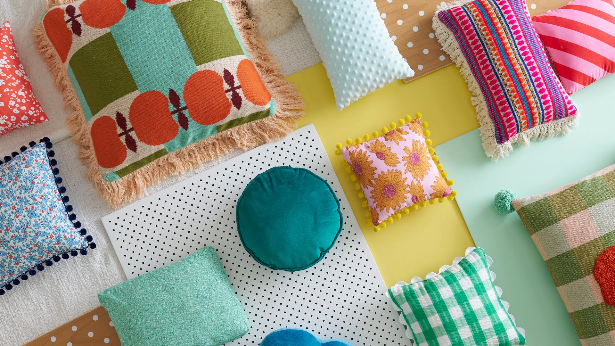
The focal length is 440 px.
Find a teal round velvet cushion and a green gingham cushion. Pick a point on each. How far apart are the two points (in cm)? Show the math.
Teal round velvet cushion: at (288, 218), depth ≈ 119.7 cm
Green gingham cushion: at (457, 306), depth ≈ 125.7 cm
Offset across the image ≈ 54.2 cm
Depth offset = 125.7 - 119.7 = 6.0 cm
Total distance = √(offset across the image² + depth offset²) = √(54.2² + 6.0²) = 54.5 cm
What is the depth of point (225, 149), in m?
1.361
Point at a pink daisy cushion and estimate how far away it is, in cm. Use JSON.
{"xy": [396, 171], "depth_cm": 128.3}
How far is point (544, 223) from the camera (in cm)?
130.3
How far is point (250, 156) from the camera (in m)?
1.372
